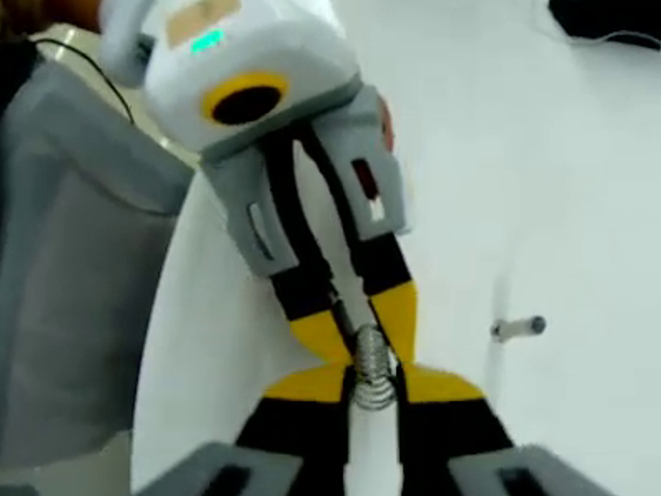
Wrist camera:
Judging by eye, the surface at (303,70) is 96 millimetres from the camera.
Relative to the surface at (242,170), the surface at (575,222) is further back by 93 millimetres.
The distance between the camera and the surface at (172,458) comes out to 216 millimetres.
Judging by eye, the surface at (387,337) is 151 millimetres from the camera.
